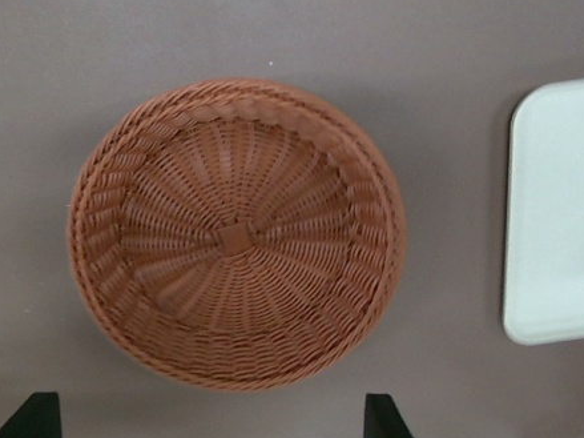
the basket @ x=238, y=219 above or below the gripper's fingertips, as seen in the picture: above
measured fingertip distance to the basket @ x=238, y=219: 33 centimetres
